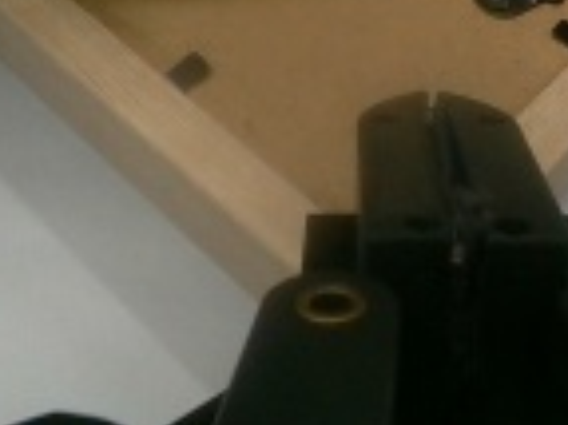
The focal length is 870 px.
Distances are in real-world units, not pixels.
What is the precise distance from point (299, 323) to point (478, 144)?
29 millimetres

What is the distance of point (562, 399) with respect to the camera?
7.0cm

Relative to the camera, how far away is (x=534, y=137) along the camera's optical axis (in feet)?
0.39

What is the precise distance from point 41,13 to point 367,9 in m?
0.05

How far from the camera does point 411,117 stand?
3.70 inches

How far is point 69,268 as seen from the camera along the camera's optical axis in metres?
0.15

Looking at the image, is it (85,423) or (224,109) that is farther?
(224,109)

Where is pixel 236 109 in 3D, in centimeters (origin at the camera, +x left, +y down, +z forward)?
(0.7, -1.6, 12.8)

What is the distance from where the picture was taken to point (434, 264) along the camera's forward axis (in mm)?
74

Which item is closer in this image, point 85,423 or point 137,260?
point 85,423

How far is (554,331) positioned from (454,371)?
10 millimetres

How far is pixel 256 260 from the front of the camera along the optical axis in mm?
121

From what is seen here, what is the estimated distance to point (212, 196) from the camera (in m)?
0.12

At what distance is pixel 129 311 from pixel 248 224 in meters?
0.04

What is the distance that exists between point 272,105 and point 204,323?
0.04 m

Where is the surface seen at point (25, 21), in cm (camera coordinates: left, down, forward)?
(4.0, -3.0, 13.5)

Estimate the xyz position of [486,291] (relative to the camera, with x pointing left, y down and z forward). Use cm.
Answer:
(-1.7, 0.7, 7.3)

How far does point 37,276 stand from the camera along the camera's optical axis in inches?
5.75

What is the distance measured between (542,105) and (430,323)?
59mm

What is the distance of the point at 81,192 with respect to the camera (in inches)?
6.05
